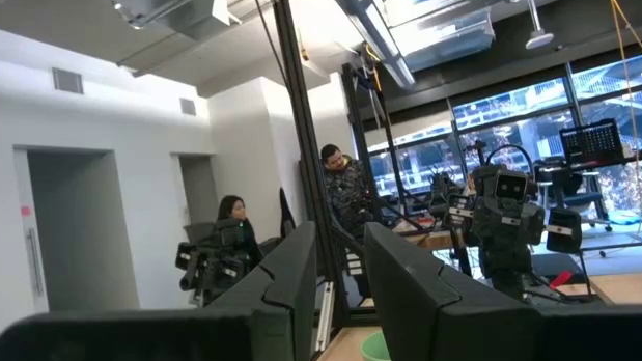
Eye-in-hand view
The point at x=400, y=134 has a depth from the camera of 452.5 cm.
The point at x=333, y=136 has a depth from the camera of 435.6 cm.
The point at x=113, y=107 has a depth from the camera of 331.9 cm.
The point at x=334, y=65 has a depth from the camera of 424.3 cm.
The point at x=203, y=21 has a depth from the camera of 251.1 cm.
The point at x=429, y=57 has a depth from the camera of 414.6 cm.
